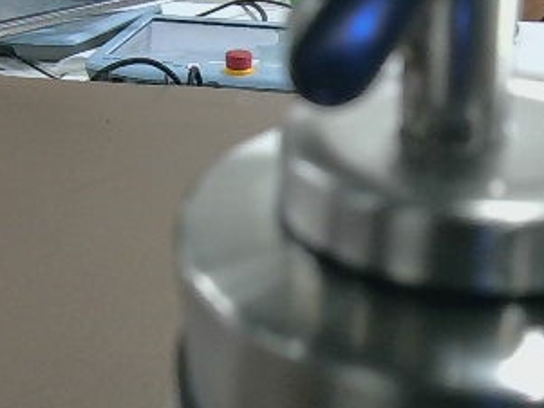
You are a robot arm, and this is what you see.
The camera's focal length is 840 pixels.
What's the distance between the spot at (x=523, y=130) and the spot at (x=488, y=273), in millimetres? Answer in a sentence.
A string stretched from the spot at (x=523, y=130) to the spot at (x=488, y=273) would measure 57 mm.
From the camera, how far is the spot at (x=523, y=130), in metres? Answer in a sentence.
The camera is separated from the spot at (x=523, y=130) by 0.227 m.
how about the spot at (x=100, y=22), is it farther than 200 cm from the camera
nope
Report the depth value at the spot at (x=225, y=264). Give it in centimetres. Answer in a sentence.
The spot at (x=225, y=264) has a depth from the camera of 21.5 cm.
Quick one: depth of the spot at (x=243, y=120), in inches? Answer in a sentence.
From the lens, the spot at (x=243, y=120) is about 22.8 in away.
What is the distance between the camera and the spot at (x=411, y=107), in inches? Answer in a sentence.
Along the camera's viewing axis, the spot at (x=411, y=107) is 8.3 in out.
